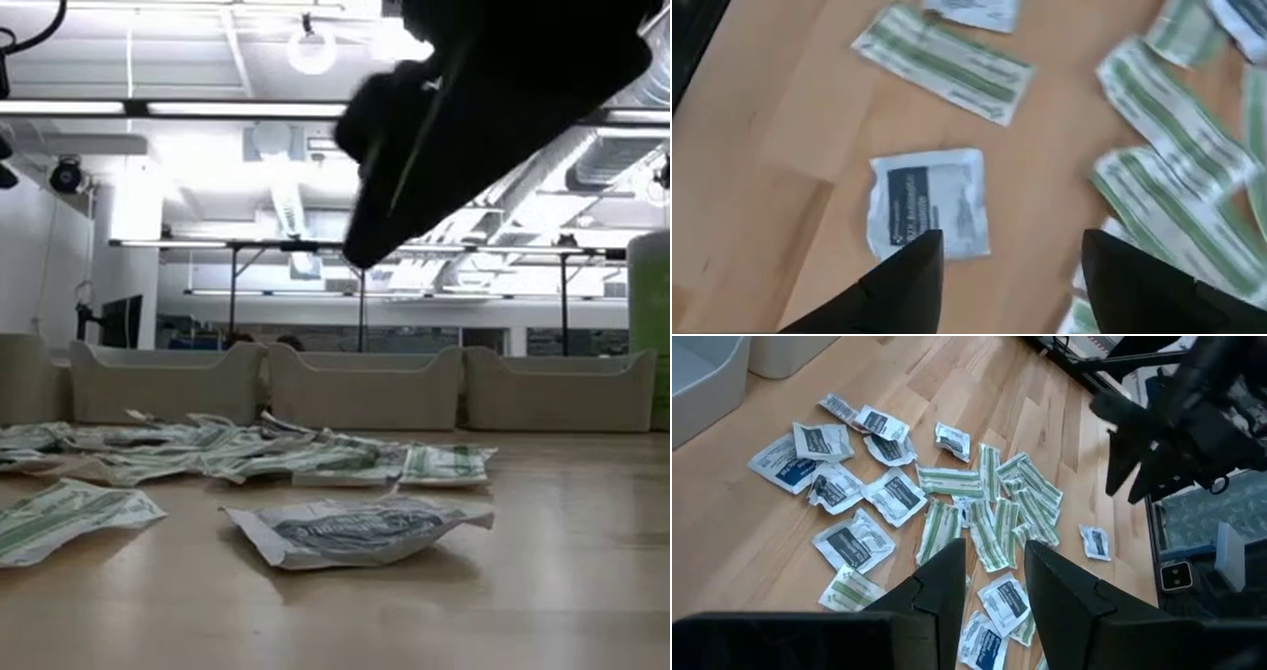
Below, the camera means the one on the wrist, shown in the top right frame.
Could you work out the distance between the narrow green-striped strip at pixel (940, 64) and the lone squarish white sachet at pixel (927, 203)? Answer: 2.8 inches
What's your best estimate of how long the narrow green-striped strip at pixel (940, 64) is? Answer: 3.5 inches
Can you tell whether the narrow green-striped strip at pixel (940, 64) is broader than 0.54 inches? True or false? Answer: true
